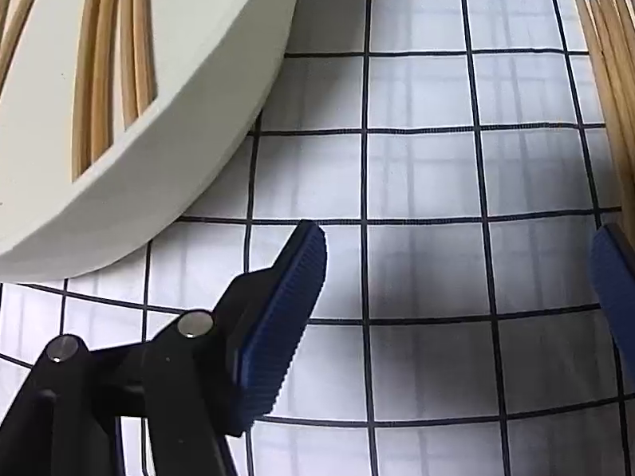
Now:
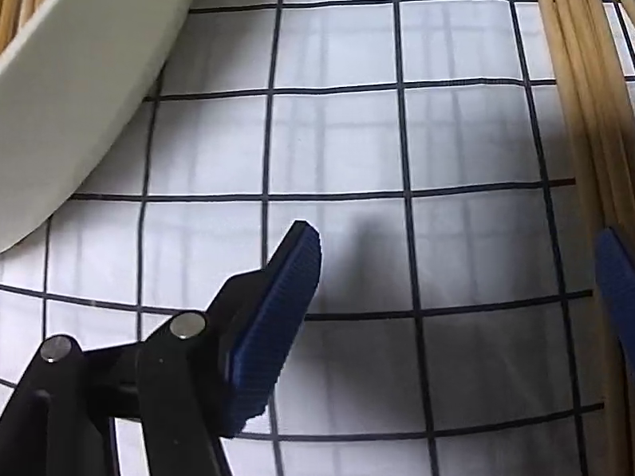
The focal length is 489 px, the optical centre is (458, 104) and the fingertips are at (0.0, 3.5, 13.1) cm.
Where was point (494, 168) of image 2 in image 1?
[555, 198]
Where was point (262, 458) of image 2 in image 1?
[358, 443]
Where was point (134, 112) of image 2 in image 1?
[239, 146]
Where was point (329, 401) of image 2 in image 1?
[417, 392]
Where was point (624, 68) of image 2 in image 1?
out of view
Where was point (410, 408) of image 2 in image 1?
[486, 397]
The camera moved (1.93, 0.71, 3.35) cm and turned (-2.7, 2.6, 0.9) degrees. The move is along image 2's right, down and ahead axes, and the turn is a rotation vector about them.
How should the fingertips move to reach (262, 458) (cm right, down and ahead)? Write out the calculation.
Same point in image 1: (358, 443)
Lens distortion: too large to triangulate
Depth by eye ≈ 11.2 cm
Right of the camera ≈ -6.1 cm
Down from the camera ≈ 10.9 cm
Offset = (right, down, depth) − fingertips = (-6.1, 10.9, 11.2) − (0.0, 3.5, 13.1) = (-6.1, 7.4, -1.9) cm
If I closed now, would that point be between the fingertips? no
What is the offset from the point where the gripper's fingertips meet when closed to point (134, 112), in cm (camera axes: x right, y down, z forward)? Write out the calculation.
Same point in image 1: (239, 146)
Lens distortion: too large to triangulate
Depth by eye ≈ 14.9 cm
Right of the camera ≈ -11.8 cm
Down from the camera ≈ 0.3 cm
Offset = (right, down, depth) − fingertips = (-11.8, 0.3, 14.9) − (0.0, 3.5, 13.1) = (-11.8, -3.2, 1.8) cm
If I closed now, would that point be between the fingertips? no
